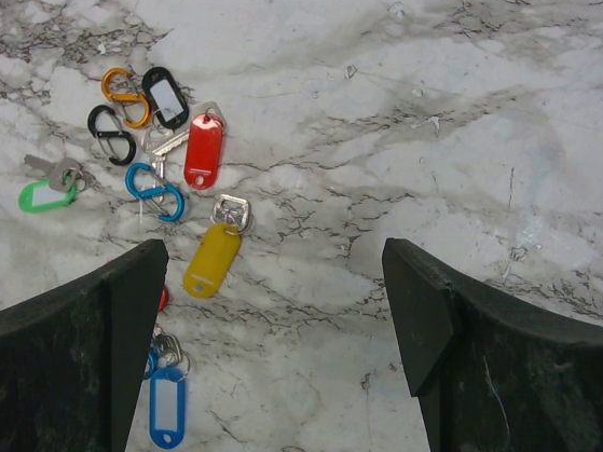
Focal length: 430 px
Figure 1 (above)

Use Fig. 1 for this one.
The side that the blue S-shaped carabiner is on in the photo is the left.
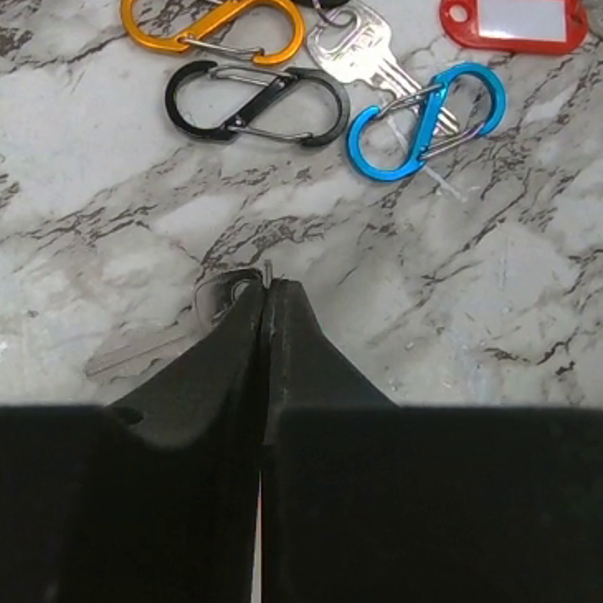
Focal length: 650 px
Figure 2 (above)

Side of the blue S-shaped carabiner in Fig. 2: right.
